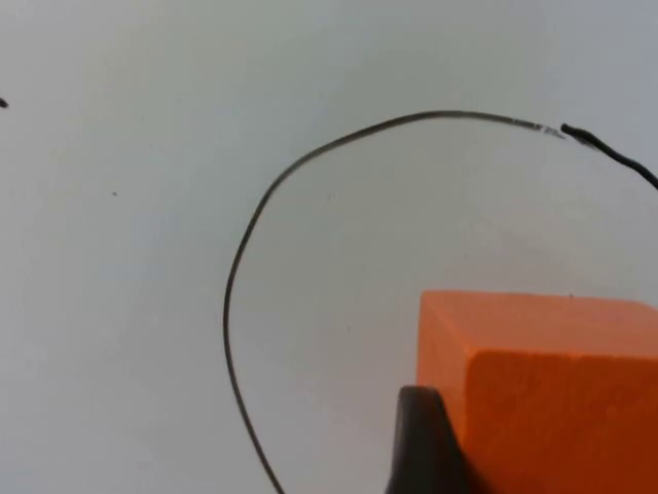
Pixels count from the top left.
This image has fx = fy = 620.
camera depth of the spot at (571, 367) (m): 0.088
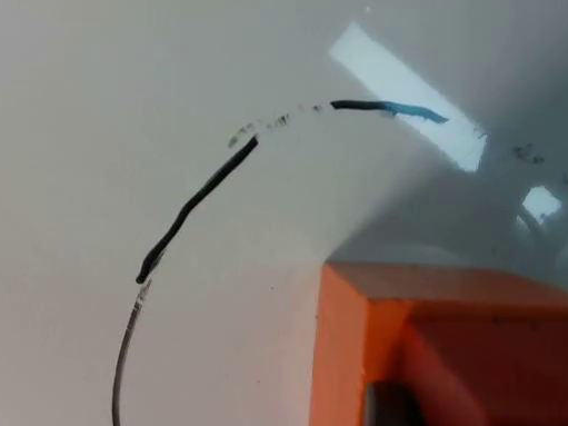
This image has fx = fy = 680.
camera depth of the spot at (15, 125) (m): 0.167
